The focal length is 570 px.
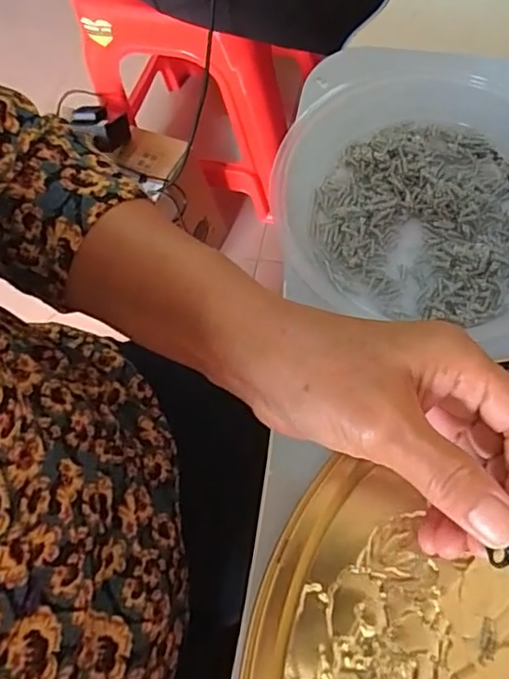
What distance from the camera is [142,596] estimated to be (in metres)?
0.349

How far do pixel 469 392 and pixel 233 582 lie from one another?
1.482 ft

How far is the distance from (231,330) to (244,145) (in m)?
0.843

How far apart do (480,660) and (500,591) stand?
2.9 cm

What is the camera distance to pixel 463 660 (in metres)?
0.284

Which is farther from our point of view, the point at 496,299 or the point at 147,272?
the point at 496,299

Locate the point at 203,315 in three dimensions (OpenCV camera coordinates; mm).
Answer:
(-21, -13, 261)

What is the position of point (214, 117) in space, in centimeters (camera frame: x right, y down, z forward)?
(-10.4, -57.2, 140.7)

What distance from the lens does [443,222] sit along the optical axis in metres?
0.343

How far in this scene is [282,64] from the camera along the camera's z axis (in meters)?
1.168

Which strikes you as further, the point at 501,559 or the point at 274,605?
the point at 274,605

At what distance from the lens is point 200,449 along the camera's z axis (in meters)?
0.701

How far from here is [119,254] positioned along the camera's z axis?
289 mm

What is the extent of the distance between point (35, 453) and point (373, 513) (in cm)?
16.0

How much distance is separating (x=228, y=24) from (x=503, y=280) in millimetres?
620

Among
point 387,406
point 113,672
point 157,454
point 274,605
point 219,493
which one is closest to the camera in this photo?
point 387,406

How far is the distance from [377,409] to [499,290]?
0.159 m

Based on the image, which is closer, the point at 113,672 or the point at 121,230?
the point at 121,230

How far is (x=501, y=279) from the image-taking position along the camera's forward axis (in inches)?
12.78

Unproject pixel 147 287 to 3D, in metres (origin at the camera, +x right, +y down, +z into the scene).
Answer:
(-0.048, -0.027, 0.277)

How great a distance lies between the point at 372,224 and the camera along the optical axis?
0.348m

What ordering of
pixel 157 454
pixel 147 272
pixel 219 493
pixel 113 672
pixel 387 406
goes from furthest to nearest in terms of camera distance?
pixel 219 493, pixel 157 454, pixel 113 672, pixel 147 272, pixel 387 406

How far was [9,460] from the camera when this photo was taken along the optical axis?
25.7 cm
